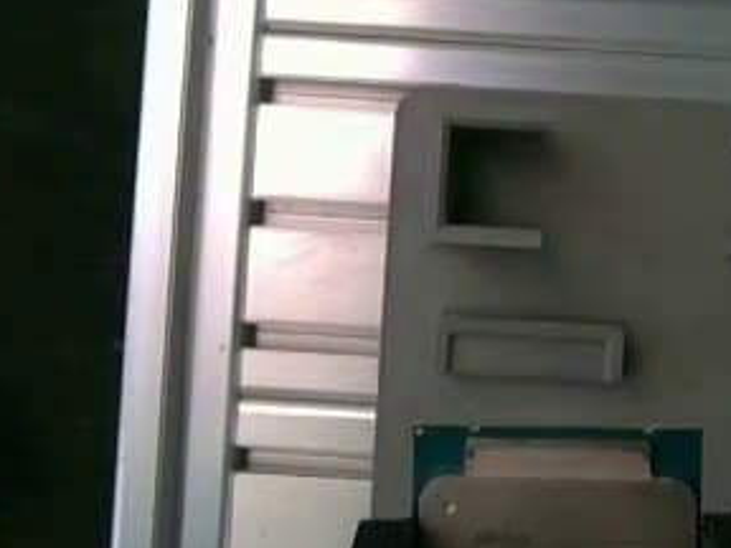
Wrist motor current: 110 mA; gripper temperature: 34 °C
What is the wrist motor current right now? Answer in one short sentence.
The wrist motor current is 110 mA.
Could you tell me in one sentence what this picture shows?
A flat metal-topped component with a teal edge is at the bottom of the view, in front of a grey plate with a raised bracket and a rectangular frame, all over a slotted silver metal surface with a dark area to the left.
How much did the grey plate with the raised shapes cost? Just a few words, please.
Can't tell from the photo.
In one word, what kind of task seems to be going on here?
Assembly
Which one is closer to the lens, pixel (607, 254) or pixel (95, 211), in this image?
pixel (607, 254)
